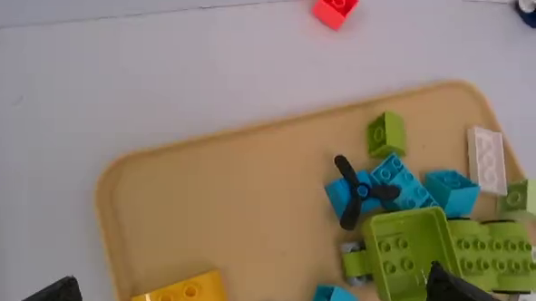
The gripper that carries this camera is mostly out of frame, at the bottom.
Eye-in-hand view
Aligning the TCP with the tan tray at column 229, row 199 requires a shift to the left.
The gripper's remaining advance to be level with the tan tray at column 229, row 199 is 17.1 cm.
